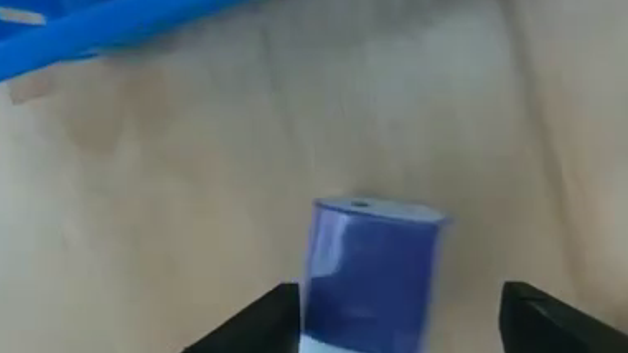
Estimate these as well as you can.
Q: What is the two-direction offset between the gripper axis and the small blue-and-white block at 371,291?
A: 7 millimetres left; 3 millimetres up
